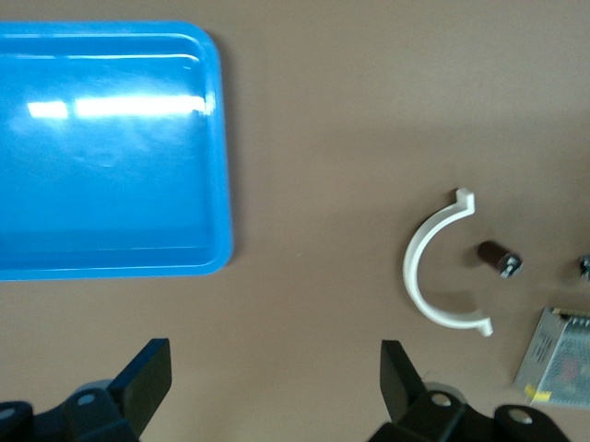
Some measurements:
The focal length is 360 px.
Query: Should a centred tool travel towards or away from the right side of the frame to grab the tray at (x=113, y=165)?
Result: away from
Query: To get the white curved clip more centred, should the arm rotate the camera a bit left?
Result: no
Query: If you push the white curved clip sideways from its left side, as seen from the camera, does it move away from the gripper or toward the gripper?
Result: away from the gripper
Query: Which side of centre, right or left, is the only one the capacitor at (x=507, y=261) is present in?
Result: right
